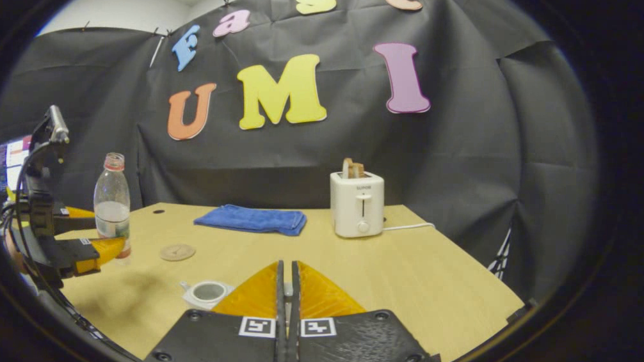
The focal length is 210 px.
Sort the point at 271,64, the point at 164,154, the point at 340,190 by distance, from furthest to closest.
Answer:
1. the point at 164,154
2. the point at 271,64
3. the point at 340,190

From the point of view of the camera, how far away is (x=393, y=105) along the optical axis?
1.971ft

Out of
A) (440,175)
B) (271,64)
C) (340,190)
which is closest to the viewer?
(340,190)

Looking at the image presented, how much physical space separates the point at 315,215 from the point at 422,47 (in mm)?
799

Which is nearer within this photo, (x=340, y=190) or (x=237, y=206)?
(x=340, y=190)

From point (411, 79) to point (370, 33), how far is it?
0.280 meters

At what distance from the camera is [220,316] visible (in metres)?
0.061

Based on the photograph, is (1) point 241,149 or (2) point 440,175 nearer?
(2) point 440,175

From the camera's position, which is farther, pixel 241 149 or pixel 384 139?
pixel 241 149

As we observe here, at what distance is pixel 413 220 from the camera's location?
1.894 ft

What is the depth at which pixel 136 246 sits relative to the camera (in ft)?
1.142

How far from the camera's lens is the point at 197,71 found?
0.782 metres

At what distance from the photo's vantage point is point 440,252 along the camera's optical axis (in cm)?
37.2

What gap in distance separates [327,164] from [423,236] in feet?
1.359

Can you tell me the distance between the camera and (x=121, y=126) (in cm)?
69.9

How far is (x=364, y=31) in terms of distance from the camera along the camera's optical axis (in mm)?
586

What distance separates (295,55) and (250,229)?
2.479 ft

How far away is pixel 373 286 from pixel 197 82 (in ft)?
3.791

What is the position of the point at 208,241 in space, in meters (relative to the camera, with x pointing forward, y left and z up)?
(0.455, 0.291, -0.186)

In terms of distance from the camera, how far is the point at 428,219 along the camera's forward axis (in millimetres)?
671

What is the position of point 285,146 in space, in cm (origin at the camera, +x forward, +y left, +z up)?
(73.0, 13.1, 14.2)

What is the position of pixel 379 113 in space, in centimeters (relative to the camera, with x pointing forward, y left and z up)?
(62.8, -19.6, 24.9)

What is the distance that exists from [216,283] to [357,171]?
45.9 cm
